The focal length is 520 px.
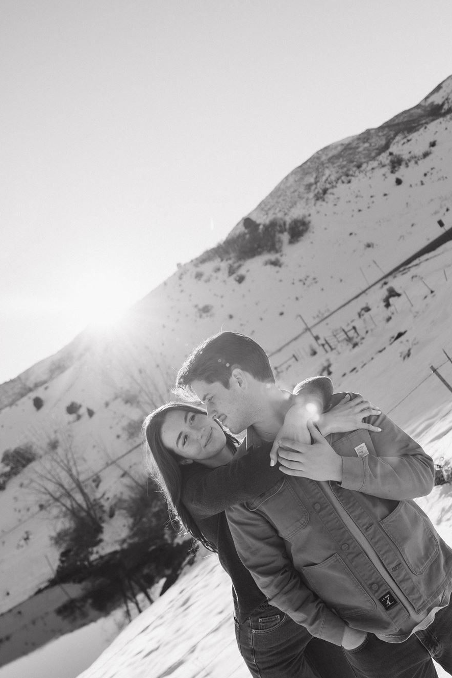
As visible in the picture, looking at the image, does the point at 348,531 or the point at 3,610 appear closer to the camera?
the point at 348,531

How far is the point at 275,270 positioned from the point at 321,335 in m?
13.2

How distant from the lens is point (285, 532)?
185 cm

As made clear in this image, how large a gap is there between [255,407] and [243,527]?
46cm

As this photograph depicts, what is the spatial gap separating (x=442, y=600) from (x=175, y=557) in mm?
15176

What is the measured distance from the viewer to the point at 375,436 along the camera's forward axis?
5.93 feet

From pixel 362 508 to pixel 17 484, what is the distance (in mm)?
34620

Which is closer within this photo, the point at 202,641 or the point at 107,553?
the point at 202,641

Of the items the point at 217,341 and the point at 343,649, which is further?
the point at 343,649

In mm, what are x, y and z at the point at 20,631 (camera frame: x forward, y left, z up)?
(17146, 6972, -9944)

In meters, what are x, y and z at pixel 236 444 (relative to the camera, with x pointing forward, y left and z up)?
(2.41, -0.05, -0.49)

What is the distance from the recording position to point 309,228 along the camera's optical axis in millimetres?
41365

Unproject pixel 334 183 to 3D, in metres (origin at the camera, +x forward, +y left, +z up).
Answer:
(48.76, -9.81, 14.01)

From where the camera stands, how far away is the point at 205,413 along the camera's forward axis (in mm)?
2080

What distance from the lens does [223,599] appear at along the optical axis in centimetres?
696

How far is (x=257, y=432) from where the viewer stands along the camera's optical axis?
184 centimetres

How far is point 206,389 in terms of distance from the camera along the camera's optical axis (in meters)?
1.76

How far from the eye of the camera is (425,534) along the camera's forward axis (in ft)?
6.19

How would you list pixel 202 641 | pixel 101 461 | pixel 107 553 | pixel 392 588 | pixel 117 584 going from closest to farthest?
pixel 392 588, pixel 202 641, pixel 117 584, pixel 107 553, pixel 101 461

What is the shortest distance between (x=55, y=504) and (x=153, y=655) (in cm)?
2095

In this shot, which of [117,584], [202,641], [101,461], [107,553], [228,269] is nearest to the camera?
[202,641]

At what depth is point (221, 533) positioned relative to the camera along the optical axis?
2106 millimetres

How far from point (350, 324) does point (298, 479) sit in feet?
73.5
